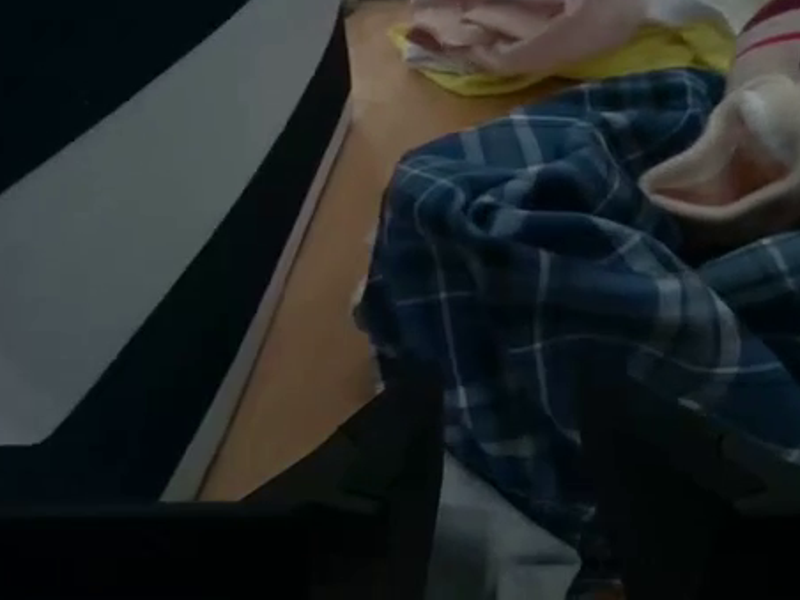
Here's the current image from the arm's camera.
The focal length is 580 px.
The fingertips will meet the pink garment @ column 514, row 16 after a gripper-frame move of three centimetres to the right, ten centimetres up and thirty-five centimetres forward.
